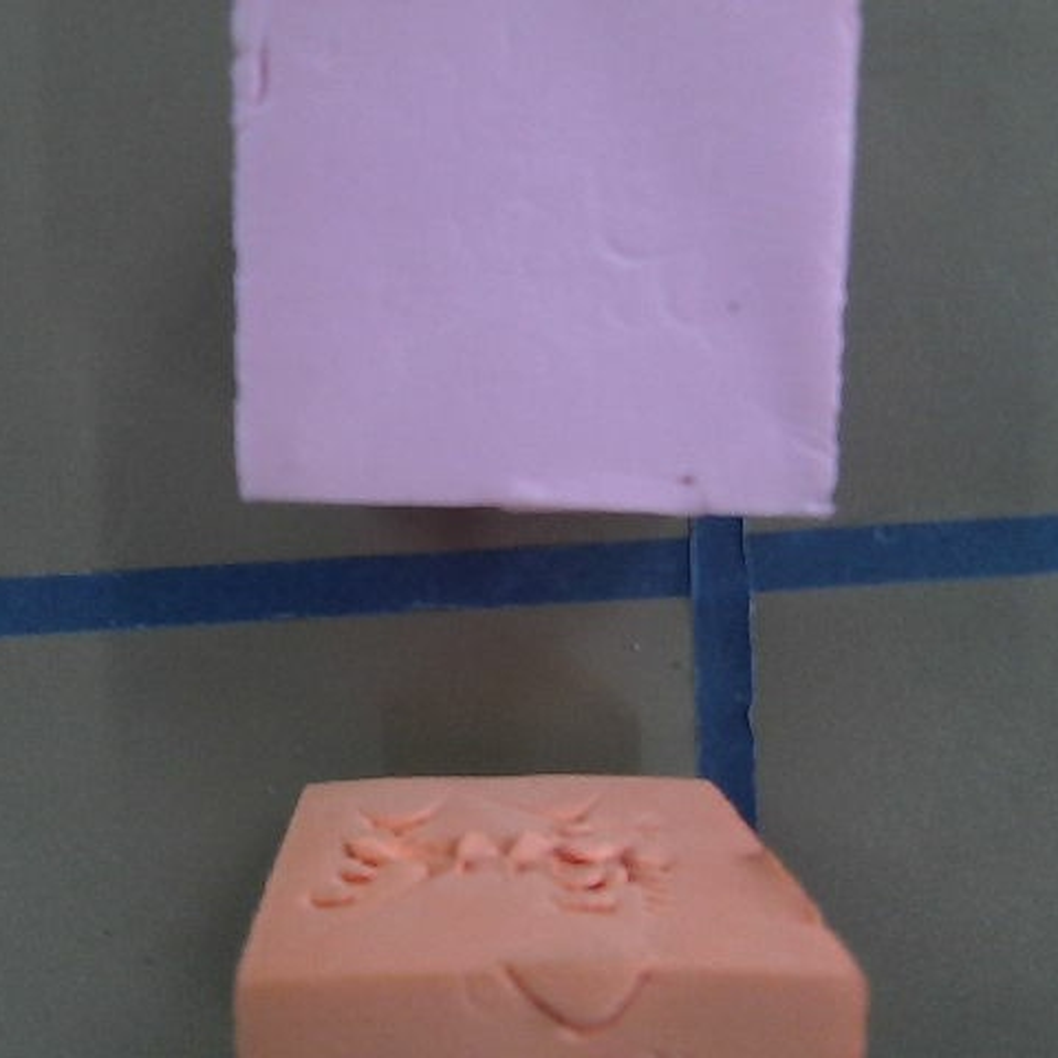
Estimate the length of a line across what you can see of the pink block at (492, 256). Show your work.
Real size ≈ 6.1 cm
Edges: (239, 256), (845, 256)
Apparent size = 845 − 239 = 606 px
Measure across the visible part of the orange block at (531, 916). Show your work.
Real size ≈ 6.3 cm
Edges: (256, 916), (823, 916)
Apparent size = 823 − 256 = 567 px
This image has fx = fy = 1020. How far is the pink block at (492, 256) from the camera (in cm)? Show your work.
Depth = focal length × real size / apparent size = 1020 × 6.1 / 606 = 10.3 cm
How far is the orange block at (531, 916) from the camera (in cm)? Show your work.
Depth = focal length × real size / apparent size = 1020 × 6.3 / 567 = 11.3 cm
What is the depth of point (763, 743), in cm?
17.0
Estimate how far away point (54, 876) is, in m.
0.172
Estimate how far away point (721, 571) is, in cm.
16.7
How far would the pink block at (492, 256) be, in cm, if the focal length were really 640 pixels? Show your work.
Depth = focal length × real size / apparent size = 640 × 6.1 / 606 = 6.4 cm
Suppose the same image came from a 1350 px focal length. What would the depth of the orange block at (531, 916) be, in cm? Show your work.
Depth = focal length × real size / apparent size = 1350 × 6.3 / 567 = 15.0 cm
